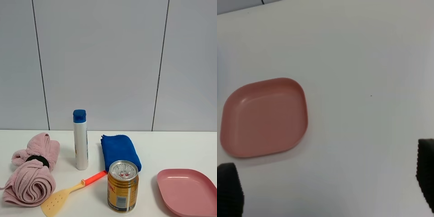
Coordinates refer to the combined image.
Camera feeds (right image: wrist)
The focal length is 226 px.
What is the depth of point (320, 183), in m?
0.32
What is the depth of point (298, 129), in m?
0.38
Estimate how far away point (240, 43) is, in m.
0.54
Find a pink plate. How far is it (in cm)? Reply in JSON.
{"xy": [265, 117], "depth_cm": 40.3}
